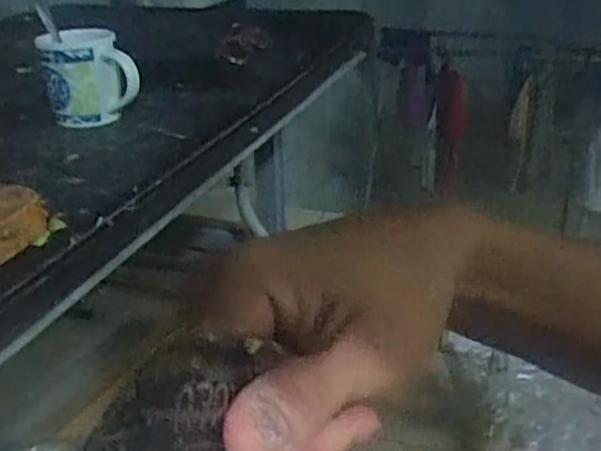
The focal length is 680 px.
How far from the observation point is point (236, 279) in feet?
5.233

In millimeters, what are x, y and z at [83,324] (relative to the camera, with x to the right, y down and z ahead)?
(-510, 234, 1579)

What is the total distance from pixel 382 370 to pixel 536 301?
0.124 m

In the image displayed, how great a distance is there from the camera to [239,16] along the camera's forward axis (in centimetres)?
150.2

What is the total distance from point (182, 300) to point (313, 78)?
798mm

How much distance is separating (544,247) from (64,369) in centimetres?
142.3

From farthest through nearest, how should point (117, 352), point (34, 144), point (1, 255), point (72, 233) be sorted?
point (117, 352) > point (34, 144) > point (72, 233) > point (1, 255)

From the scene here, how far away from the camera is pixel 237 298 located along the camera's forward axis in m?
1.641

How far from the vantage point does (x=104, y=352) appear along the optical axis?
1599 millimetres

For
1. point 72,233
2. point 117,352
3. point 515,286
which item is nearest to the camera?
point 515,286

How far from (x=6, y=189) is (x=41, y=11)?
33.2 centimetres

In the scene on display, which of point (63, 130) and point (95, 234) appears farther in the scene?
point (63, 130)

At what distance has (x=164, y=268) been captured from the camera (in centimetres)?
153.8

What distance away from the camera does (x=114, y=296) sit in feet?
5.319

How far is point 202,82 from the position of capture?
37.73 inches

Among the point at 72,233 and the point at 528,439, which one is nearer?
the point at 72,233

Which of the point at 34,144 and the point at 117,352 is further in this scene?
the point at 117,352

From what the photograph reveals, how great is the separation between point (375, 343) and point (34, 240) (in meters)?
0.364

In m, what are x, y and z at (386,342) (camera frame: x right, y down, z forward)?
(0.026, 0.035, 0.207)

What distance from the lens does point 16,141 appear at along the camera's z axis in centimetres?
71.8

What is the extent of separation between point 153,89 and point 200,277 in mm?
821

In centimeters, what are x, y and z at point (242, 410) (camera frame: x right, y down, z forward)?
(-1.5, 4.7, 17.2)

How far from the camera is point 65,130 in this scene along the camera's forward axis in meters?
0.751
